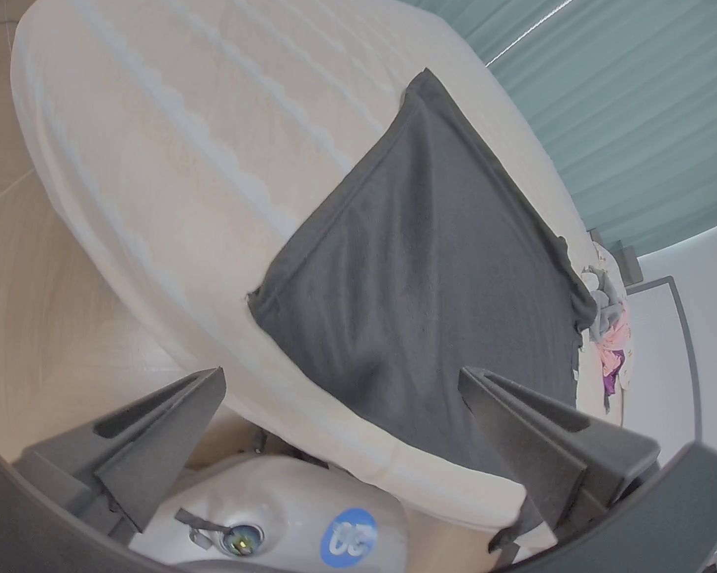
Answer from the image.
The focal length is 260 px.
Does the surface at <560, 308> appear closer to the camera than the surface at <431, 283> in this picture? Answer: Nope
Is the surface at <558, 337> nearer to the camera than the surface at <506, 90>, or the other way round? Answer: surface at <558, 337>
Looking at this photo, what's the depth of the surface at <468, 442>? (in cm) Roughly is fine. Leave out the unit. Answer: 19
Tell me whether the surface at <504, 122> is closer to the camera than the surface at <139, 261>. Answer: Nope
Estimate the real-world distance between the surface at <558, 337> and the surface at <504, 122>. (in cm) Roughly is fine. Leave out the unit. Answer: 59
